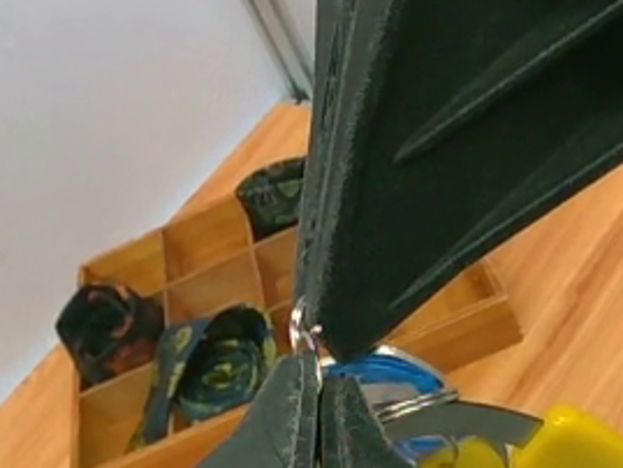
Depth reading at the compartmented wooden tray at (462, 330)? ~635 millimeters
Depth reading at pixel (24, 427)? ~805 millimeters
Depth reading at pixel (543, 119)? ~166 millimeters
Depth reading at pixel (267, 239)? ~769 millimeters
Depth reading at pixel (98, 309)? ~751 millimeters
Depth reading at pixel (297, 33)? ~1001 millimeters
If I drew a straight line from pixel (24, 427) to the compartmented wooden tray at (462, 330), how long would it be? ~415 millimeters
